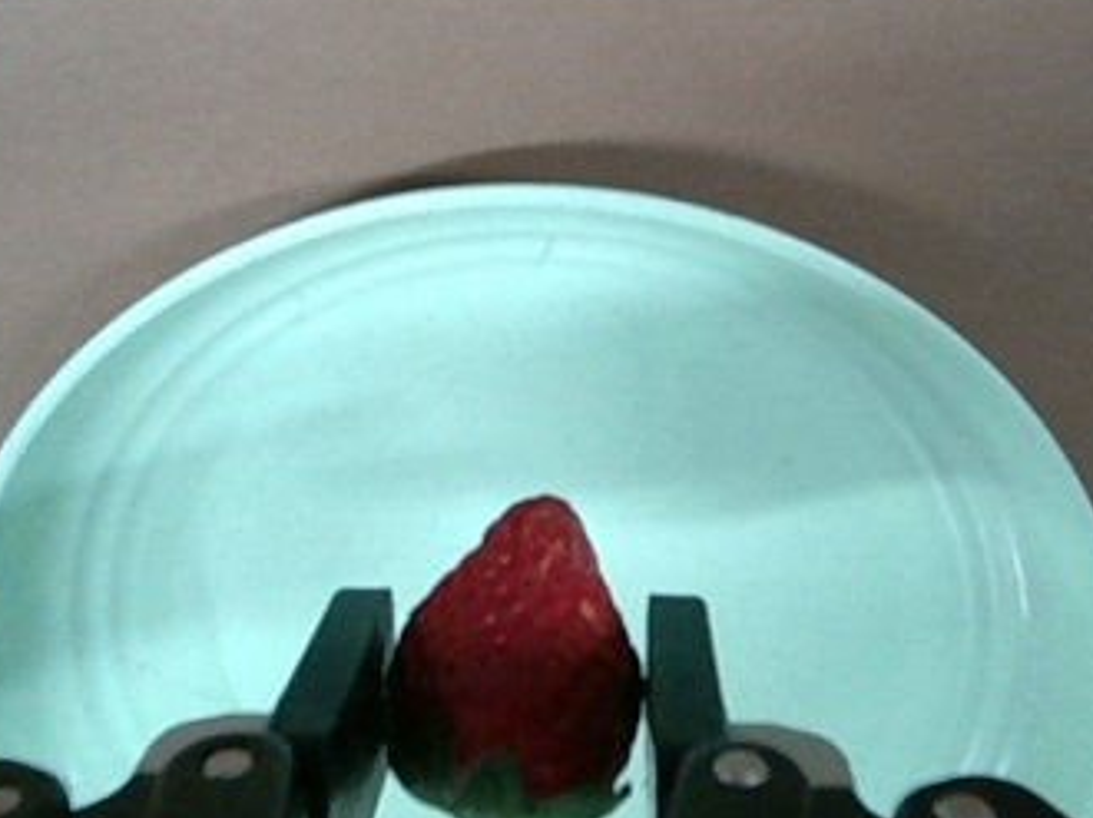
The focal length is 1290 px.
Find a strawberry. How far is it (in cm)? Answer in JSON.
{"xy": [515, 687], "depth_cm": 14.0}
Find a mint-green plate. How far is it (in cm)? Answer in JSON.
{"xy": [309, 422], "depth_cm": 21.5}
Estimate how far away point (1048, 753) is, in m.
0.227
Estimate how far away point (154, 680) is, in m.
0.234
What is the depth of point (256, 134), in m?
0.206
